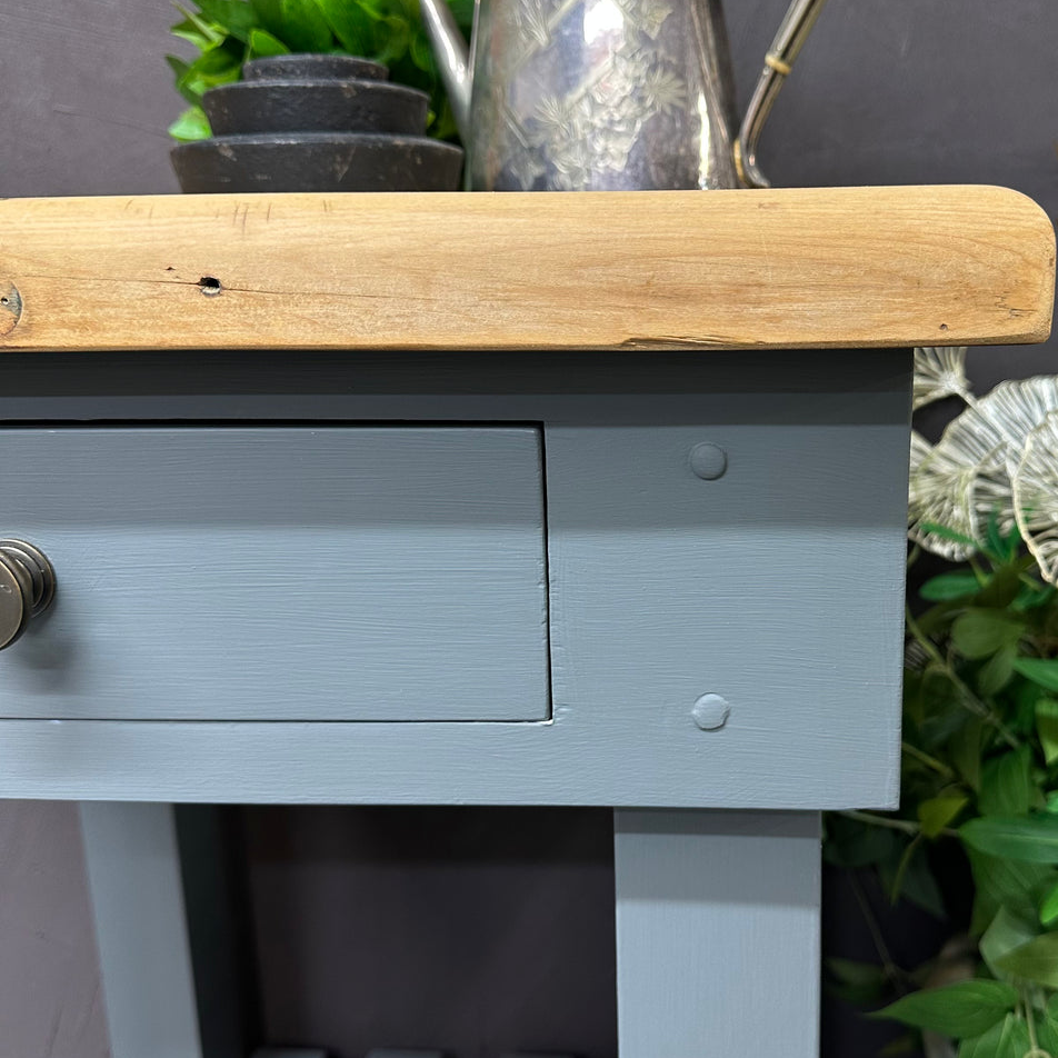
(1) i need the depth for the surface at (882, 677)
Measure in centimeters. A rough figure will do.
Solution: 59 centimeters.
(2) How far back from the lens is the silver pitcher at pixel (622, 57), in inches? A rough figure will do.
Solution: 28 inches.
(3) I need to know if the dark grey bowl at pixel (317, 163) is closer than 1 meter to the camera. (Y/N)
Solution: Y.
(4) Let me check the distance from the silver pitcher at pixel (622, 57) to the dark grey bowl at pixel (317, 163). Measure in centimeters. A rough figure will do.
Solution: 16 centimeters.
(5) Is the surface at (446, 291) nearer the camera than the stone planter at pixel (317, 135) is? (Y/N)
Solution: Y.
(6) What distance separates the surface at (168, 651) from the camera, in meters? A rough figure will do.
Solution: 0.62 meters.
